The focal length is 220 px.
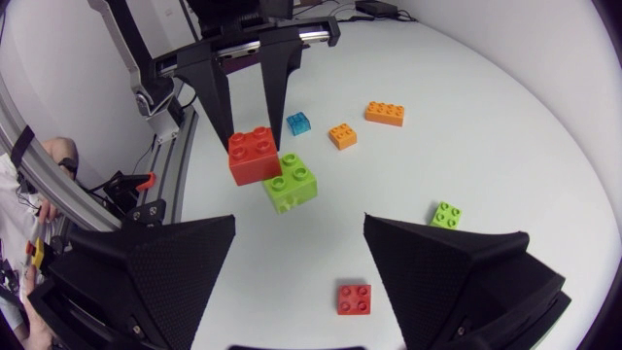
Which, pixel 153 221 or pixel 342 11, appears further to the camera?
pixel 342 11

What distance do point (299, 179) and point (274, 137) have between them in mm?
35

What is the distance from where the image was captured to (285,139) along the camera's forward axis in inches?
14.64

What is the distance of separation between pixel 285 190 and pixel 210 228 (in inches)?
2.59

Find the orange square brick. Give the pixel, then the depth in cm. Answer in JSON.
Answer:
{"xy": [341, 135], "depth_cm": 32.4}

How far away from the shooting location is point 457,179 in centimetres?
25.4

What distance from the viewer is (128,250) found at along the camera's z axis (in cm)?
3.9

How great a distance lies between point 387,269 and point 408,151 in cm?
26.1

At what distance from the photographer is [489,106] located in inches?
12.97

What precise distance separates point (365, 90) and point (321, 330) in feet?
1.365

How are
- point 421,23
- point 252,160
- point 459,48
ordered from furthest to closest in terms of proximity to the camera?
1. point 421,23
2. point 459,48
3. point 252,160

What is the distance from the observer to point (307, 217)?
271mm

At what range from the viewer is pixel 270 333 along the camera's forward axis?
0.184 m

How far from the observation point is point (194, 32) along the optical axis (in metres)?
2.176

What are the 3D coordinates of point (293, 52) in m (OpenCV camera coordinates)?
(-0.006, -0.080, 0.144)

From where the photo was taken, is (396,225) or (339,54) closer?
(396,225)

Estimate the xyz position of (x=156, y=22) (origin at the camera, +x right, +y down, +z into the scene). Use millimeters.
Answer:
(-1764, -1706, 1834)

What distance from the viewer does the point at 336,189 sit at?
0.289m
